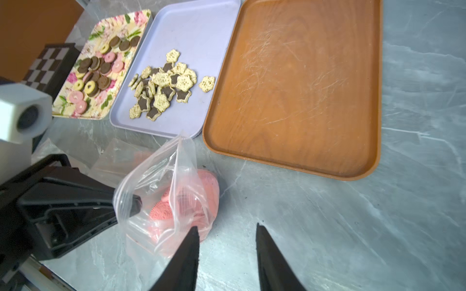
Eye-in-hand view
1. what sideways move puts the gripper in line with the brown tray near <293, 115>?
Right: 9.1 cm
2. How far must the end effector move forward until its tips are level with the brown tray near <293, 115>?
Around 15.9 cm
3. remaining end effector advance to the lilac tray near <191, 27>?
Around 36.6 cm
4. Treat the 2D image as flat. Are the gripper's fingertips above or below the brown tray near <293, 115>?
Below
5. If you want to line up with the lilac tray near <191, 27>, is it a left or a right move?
Left
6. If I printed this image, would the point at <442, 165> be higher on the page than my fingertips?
Yes
